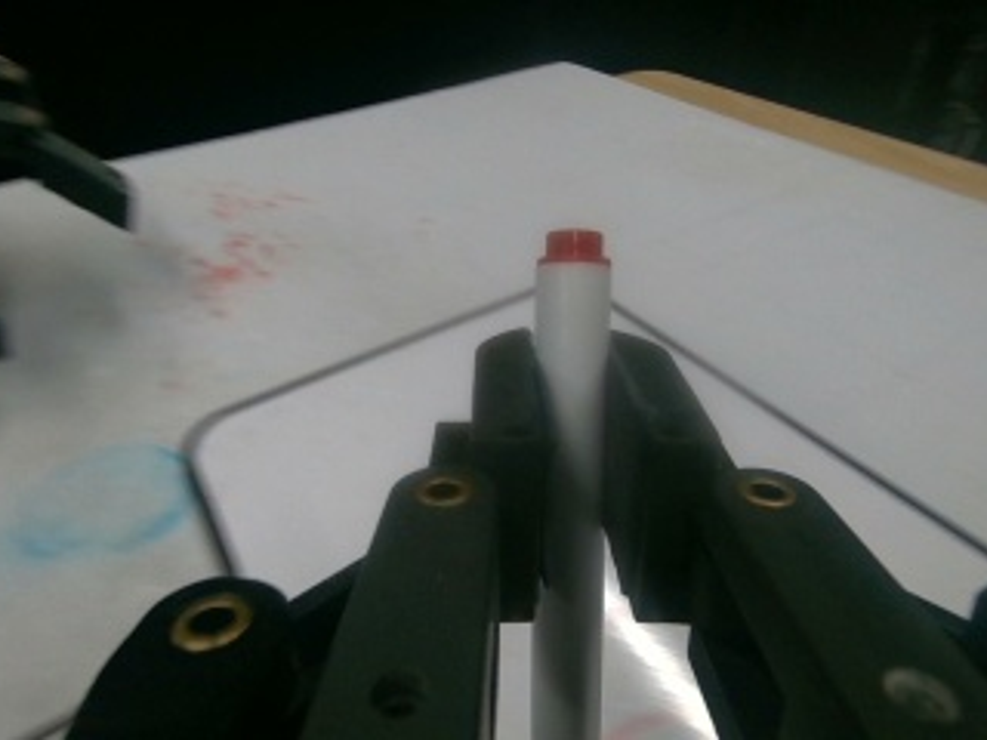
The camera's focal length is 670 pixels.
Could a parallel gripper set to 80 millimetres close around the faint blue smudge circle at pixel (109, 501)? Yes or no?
yes

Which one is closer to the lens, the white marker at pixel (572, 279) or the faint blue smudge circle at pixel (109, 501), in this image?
the white marker

